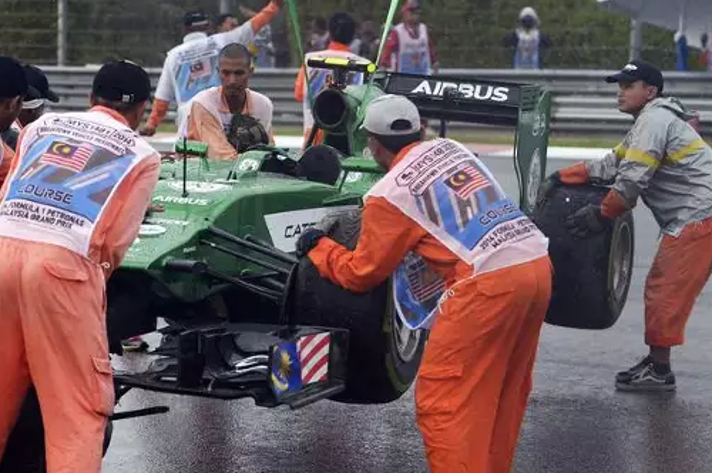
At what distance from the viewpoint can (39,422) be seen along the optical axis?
23.5 feet

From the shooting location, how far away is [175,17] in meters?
25.8

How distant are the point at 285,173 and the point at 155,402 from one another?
162 centimetres

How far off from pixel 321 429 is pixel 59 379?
2.92m

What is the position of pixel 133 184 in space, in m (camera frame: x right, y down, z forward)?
(-0.79, -0.18, 6.32)

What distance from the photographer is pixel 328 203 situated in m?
8.57

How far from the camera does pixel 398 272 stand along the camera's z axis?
7.17 m

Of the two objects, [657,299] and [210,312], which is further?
[657,299]

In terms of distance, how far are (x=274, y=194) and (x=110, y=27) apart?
17889mm

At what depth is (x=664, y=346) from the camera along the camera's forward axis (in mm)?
9819

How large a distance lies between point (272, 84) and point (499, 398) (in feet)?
60.7

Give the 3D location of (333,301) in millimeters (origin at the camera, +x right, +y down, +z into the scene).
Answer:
(-89, 261, 7209)

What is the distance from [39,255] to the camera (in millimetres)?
6108

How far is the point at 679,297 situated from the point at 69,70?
16335 millimetres

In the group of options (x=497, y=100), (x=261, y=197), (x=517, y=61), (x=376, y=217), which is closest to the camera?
(x=376, y=217)

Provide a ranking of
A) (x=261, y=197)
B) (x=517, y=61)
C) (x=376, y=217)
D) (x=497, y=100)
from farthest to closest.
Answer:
(x=517, y=61), (x=497, y=100), (x=261, y=197), (x=376, y=217)

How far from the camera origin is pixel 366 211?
22.3ft

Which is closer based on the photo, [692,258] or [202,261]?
[202,261]

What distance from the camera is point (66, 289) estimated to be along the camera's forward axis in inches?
241

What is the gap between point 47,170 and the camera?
624 centimetres

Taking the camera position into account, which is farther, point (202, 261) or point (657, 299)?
point (657, 299)

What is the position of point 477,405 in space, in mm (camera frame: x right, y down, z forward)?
(456, 632, 6712)

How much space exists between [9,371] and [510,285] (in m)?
1.88
